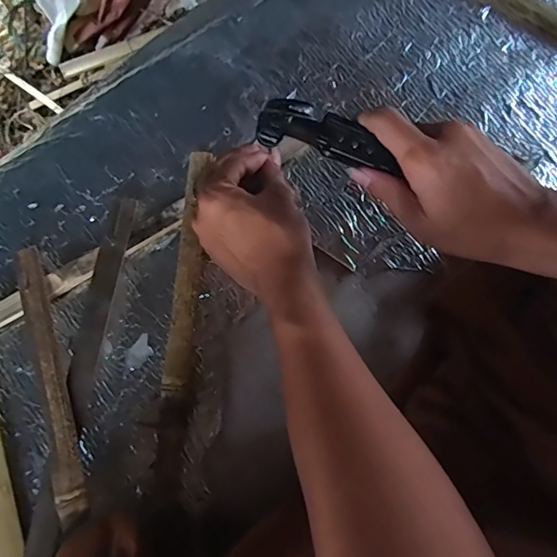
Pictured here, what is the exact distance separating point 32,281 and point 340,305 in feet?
0.814

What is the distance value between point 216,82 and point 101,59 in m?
0.782

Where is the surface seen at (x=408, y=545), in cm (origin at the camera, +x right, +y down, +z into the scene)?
(5.5, 11.4, 19.5)

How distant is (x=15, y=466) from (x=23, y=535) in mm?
48

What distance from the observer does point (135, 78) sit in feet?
1.355

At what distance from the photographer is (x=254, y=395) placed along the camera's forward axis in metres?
0.366

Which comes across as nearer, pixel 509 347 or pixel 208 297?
pixel 509 347

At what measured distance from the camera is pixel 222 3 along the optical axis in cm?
44.1

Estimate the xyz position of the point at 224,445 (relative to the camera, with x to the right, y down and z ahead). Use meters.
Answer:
(-0.042, 0.129, 0.352)

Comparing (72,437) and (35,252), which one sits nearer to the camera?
(72,437)

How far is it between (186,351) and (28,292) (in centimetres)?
13.4

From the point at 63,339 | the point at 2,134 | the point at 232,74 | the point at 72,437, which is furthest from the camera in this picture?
the point at 2,134

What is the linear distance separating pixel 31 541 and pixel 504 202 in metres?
0.398

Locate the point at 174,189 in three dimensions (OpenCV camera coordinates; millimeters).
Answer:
(-90, -77, 394)

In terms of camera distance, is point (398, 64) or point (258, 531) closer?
point (258, 531)

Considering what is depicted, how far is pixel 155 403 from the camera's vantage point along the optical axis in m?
0.357

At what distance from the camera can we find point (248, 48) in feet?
1.355

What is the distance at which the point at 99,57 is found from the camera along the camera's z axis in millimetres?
1028

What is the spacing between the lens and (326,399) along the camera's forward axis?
253mm

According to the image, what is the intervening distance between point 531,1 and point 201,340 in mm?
424

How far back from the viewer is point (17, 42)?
1.034 metres

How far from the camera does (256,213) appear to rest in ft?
1.072

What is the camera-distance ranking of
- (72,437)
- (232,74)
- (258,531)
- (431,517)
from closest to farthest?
(431,517), (258,531), (72,437), (232,74)
